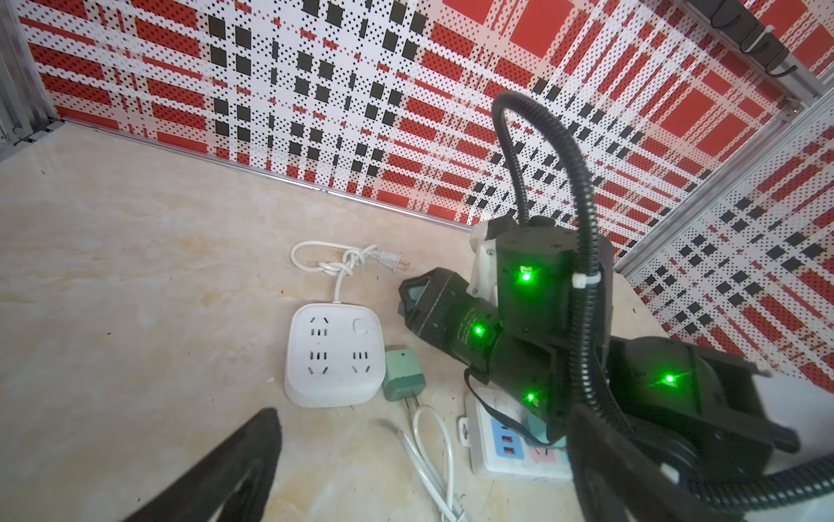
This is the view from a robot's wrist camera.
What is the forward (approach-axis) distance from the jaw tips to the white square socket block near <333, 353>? 16.7 cm
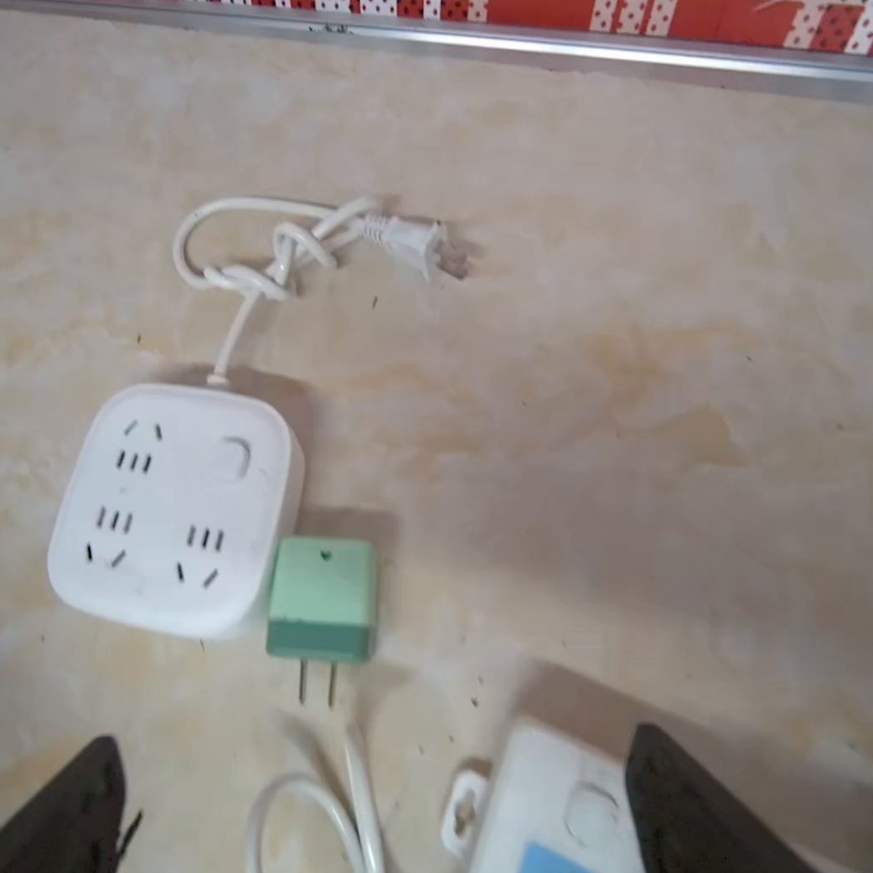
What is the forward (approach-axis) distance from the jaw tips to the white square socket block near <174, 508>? 14.1 cm
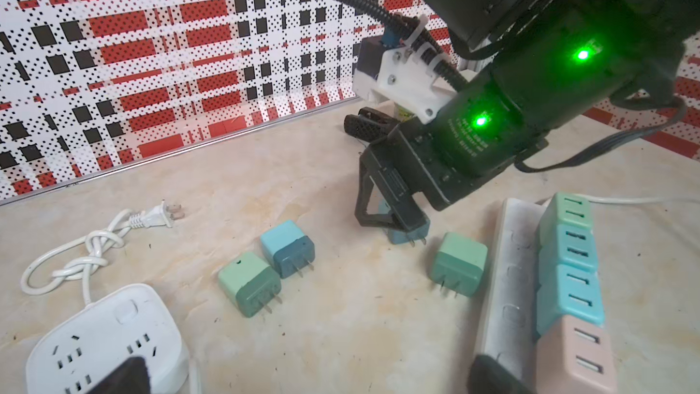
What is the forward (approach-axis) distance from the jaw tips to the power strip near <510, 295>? 13.8 cm
